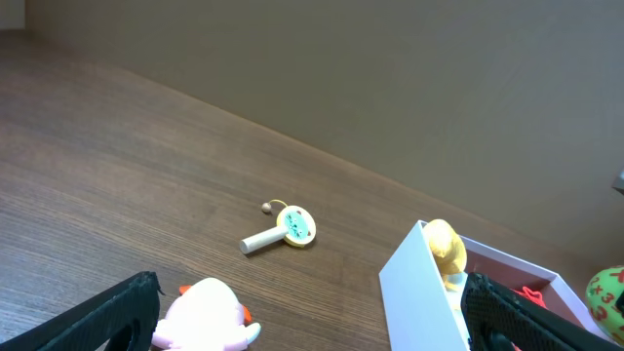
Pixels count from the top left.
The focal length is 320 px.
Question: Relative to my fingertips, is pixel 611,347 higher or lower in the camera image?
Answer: In the camera image, pixel 611,347 appears lower than the fingertips.

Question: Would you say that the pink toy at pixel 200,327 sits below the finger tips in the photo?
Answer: Yes.

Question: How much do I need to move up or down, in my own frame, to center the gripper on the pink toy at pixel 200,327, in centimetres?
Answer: It's 10.8 cm down.

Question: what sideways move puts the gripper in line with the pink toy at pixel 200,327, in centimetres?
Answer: Something like 7.3 cm to the left.

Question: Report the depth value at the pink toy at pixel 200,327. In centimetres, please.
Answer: I'd estimate 20.6 cm.

